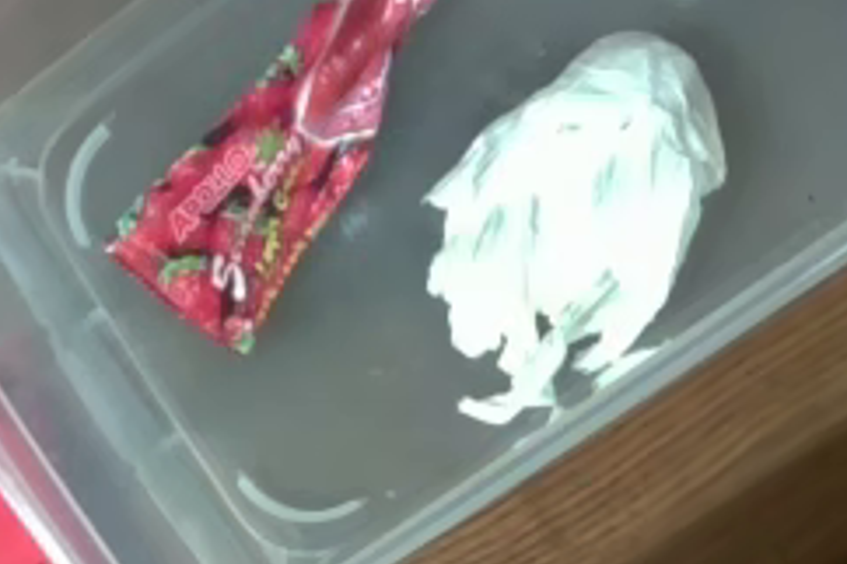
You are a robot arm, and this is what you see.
the small red printed wrapper near (x=218, y=232) depth estimate (cm) = 34
the white scrap near (x=582, y=180) width across (cm) = 9
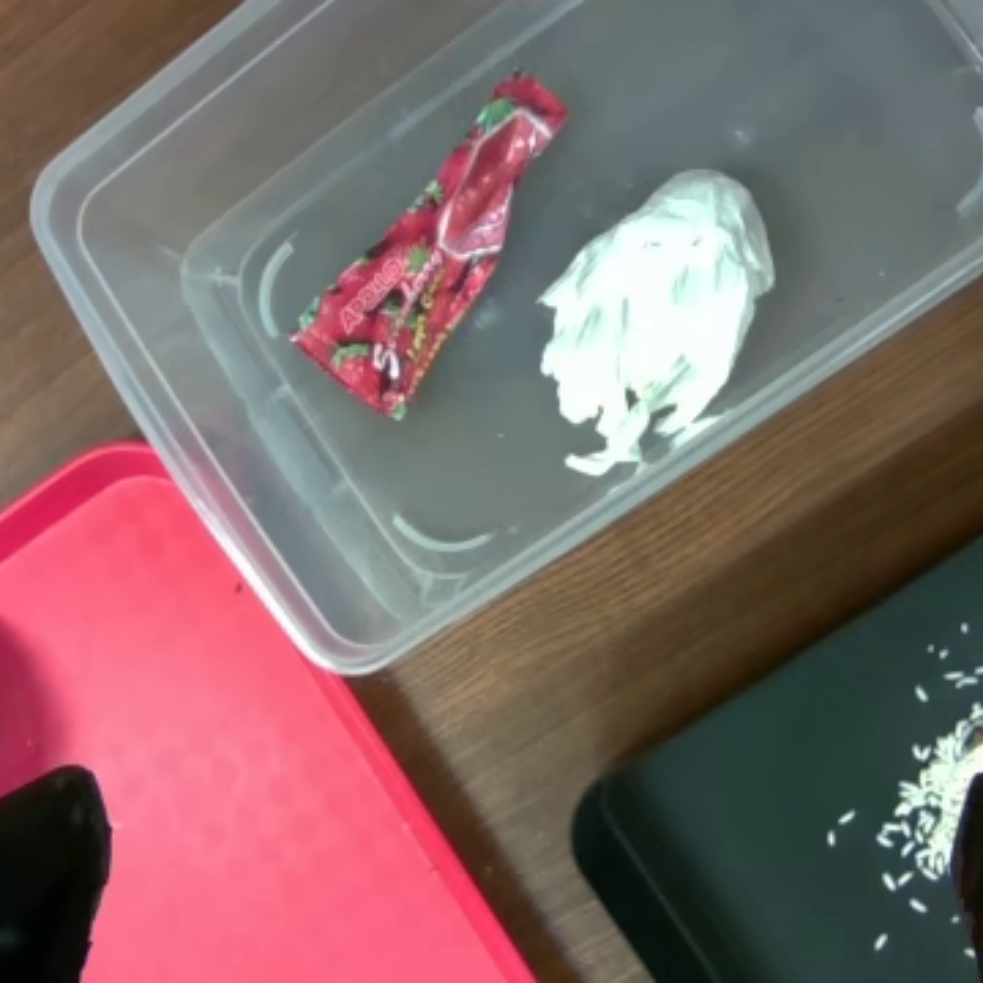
the white scrap near (x=662, y=285) depth estimate (cm) = 32
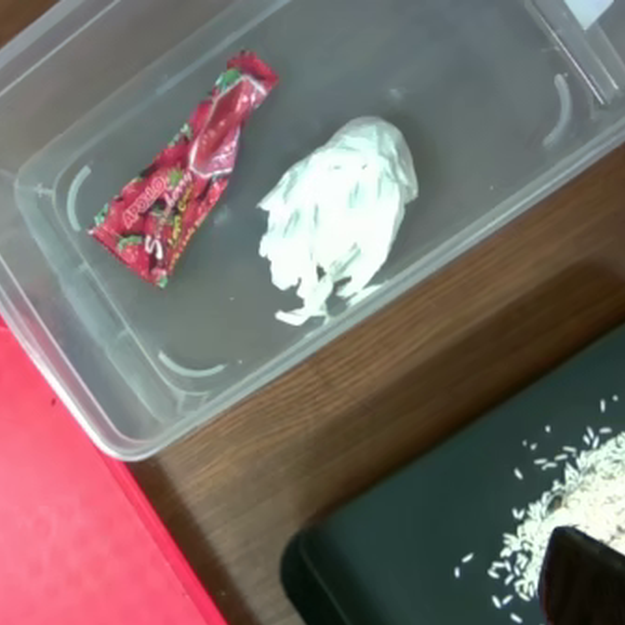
the small red printed wrapper near (x=151, y=220) depth estimate (cm) = 35
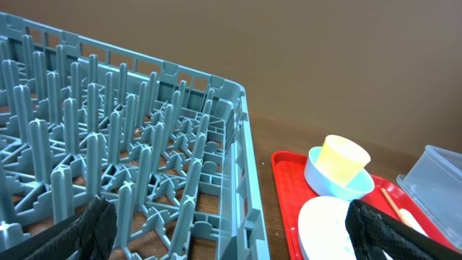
the yellow cup near (x=343, y=158) depth estimate (cm) = 37
